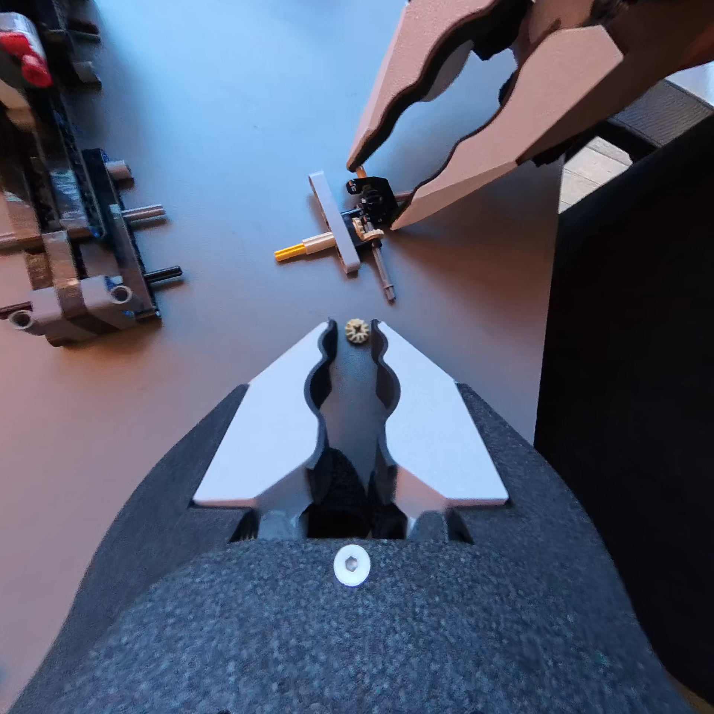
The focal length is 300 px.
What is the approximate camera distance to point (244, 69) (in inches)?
6.77

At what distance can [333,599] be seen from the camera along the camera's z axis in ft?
0.15

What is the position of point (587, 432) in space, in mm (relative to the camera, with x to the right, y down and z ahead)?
(132, 43, 172)

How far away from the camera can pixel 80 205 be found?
0.12 meters

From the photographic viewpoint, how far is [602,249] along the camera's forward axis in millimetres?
197

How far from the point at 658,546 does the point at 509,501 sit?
15.1cm

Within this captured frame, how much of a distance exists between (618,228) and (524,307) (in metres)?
0.09

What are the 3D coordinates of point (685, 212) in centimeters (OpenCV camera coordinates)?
(18.0, -7.9, 16.4)

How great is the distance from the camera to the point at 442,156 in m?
0.19

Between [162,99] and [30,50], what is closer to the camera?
[30,50]

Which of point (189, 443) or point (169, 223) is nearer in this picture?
point (189, 443)

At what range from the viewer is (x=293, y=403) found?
0.09m

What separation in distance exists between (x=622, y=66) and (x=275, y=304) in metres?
0.16

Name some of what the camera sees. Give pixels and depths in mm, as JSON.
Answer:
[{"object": "dark grey axle", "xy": [384, 274], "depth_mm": 159}, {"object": "grey table", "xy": [231, 154], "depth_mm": 160}, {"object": "small tan bevel gear", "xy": [357, 331], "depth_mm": 155}, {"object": "small sub-assembly", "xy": [349, 228], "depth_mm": 160}]

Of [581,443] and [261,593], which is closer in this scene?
[261,593]

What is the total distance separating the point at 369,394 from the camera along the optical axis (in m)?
0.15

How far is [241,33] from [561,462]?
31.7cm

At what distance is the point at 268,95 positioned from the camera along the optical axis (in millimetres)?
172
